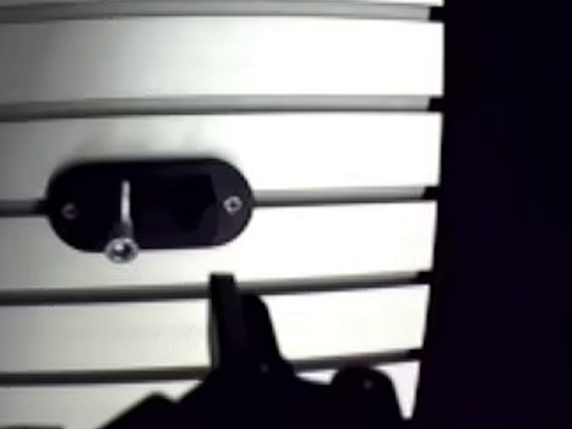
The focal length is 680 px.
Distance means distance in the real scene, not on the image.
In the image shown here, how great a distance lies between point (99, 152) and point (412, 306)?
7.85 inches

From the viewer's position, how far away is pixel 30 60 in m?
0.312

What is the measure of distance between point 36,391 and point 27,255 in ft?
0.270

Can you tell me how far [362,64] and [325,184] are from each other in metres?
0.067

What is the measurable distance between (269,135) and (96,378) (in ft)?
0.547

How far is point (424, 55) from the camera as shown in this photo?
35.9 cm

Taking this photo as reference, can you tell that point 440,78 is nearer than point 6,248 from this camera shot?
No

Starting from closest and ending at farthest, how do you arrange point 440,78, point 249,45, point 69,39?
point 69,39 < point 249,45 < point 440,78

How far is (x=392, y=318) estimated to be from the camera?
39.4 centimetres

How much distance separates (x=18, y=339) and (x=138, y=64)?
16.3 centimetres

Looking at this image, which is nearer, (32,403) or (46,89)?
(46,89)

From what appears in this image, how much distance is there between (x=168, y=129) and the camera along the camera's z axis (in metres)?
0.337

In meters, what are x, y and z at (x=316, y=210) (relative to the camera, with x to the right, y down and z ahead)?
(0.017, -0.002, 0.367)

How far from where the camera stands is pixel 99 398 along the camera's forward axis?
14.38 inches

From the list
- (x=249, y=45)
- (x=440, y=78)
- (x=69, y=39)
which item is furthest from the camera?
(x=440, y=78)

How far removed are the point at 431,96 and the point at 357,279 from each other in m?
0.112

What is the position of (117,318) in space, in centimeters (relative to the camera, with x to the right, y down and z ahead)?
(-9.0, 5.7, 35.6)

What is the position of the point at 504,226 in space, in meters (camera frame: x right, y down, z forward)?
(0.439, 0.024, 1.307)

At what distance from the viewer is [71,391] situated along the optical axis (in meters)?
0.359

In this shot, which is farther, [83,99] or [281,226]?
[281,226]

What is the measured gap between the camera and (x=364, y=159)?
1.199ft

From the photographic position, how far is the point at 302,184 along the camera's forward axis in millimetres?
361

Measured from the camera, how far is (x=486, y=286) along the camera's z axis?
1353 mm
